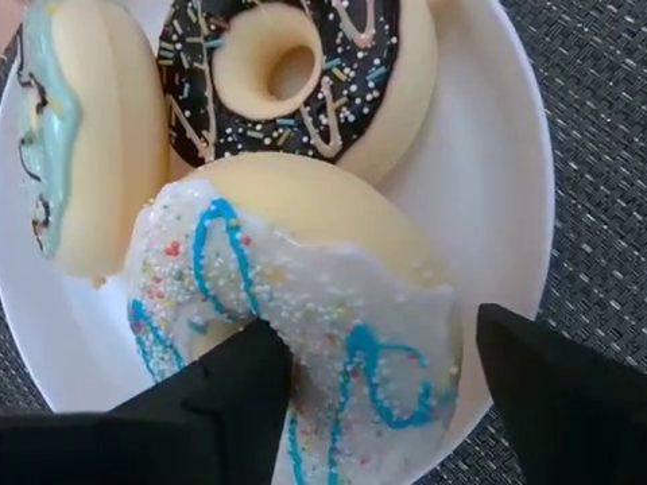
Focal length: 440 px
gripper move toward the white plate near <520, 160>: right: 0.03m / up: 0.04m / forward: 0.01m
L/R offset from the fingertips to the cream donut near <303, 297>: left: 0.02m
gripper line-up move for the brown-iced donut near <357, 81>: left: 0.01m / up: 0.06m
